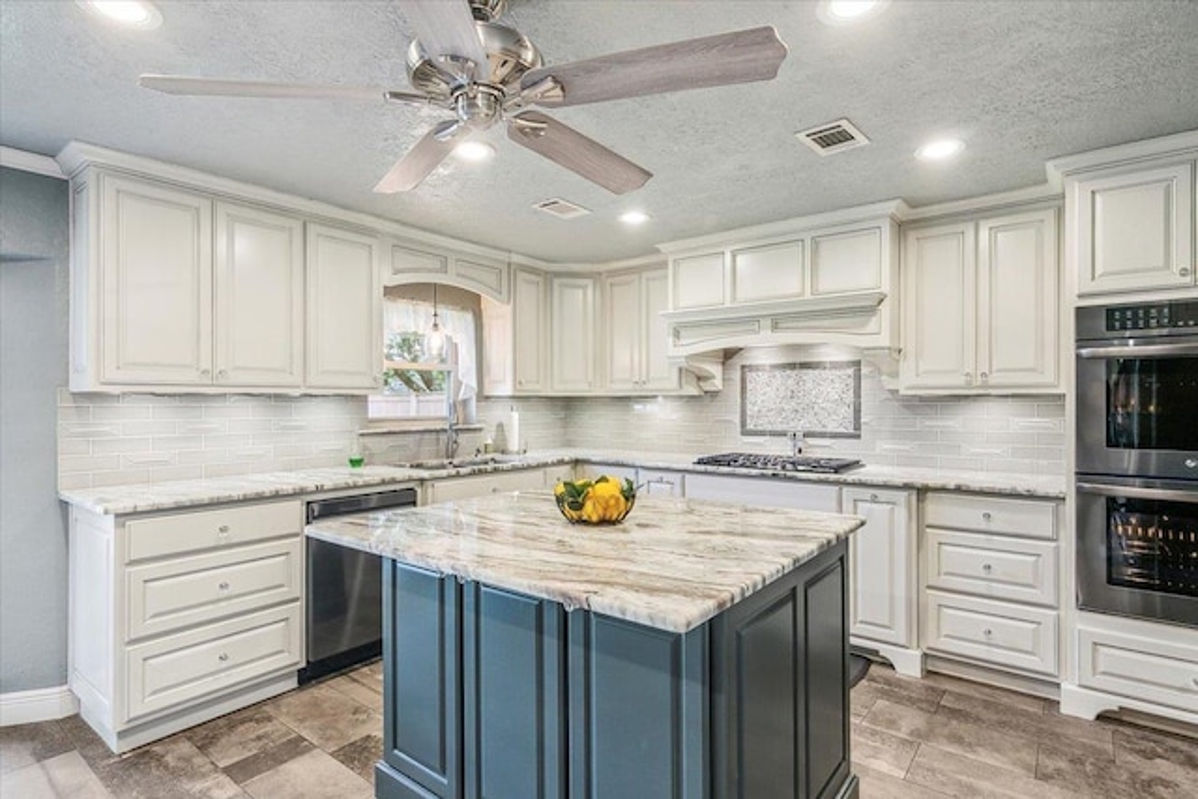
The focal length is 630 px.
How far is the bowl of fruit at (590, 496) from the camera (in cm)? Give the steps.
Edges: (555, 502), (636, 498)
True span ≈ 27.2 cm
Apparent span = √((636 - 555)² + (502 - 498)²) = 81 px
Distance from the camera = focal length · true span / apparent span = 630 · 27.2 / 81 = 211.6 cm
